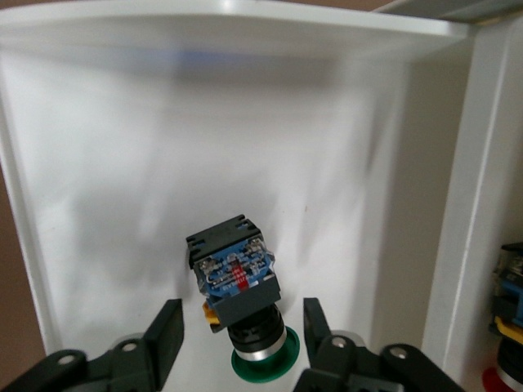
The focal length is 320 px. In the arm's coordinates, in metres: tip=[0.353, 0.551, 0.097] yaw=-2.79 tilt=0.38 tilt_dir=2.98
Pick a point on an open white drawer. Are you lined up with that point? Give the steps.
Open white drawer: at (106, 163)
Spot straight below the gripper: (242, 312)
Offset right in the picture ~ -0.055 m
Offset up in the picture ~ 0.079 m
Picture right, in the arm's axes = (cos(yaw), sin(yaw)) = (cos(-2.79), sin(-2.79)) = (-0.939, -0.344)
Picture up, in the arm's axes = (-sin(yaw), cos(yaw)) = (0.344, -0.939)
Move = offset right * picture right + offset up * picture up = -0.055 * (-0.939, -0.344) + 0.079 * (0.344, -0.939) = (0.079, -0.055) m
New position = tip + move = (0.353, 0.551) + (0.079, -0.055) = (0.432, 0.496) m
Length of the move = sqrt(0.079**2 + (-0.055)**2) = 0.096 m
Lined up (within 0.02 m)? 0.096 >= 0.02, so no
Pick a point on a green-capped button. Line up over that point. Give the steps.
Green-capped button: at (243, 303)
Spot straight below the gripper: (242, 312)
Offset right in the picture ~ -0.002 m
Offset up in the picture ~ 0.014 m
Picture right, in the arm's axes = (cos(yaw), sin(yaw)) = (cos(-2.79), sin(-2.79)) = (-0.939, -0.344)
Picture up, in the arm's axes = (-sin(yaw), cos(yaw)) = (0.344, -0.939)
Move = offset right * picture right + offset up * picture up = -0.002 * (-0.939, -0.344) + 0.014 * (0.344, -0.939) = (0.007, -0.012) m
New position = tip + move = (0.353, 0.551) + (0.007, -0.012) = (0.360, 0.539) m
Length of the move = sqrt(0.007**2 + (-0.012)**2) = 0.014 m
Lined up to begin with (within 0.02 m)? 0.014 < 0.02, so yes
